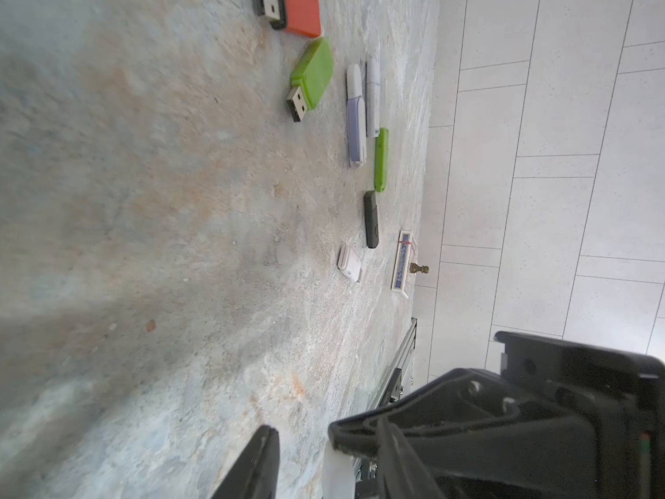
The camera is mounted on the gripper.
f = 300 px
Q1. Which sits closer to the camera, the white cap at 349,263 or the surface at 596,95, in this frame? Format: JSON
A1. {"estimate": "white cap at 349,263"}

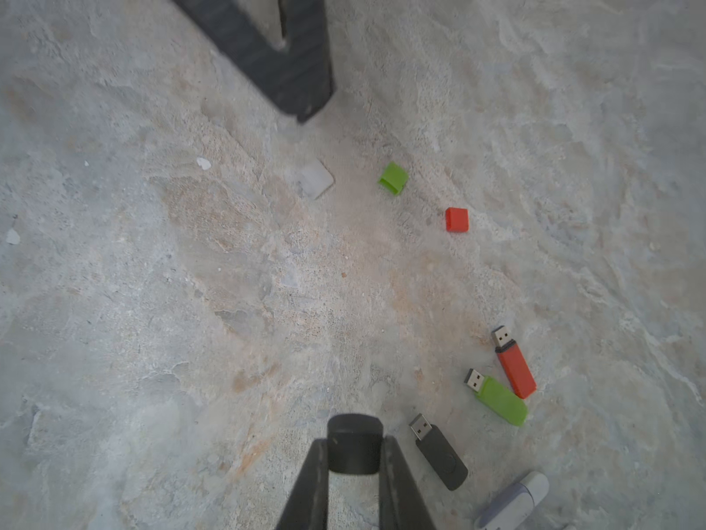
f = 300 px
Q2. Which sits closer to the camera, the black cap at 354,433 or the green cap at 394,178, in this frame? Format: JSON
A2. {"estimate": "black cap"}

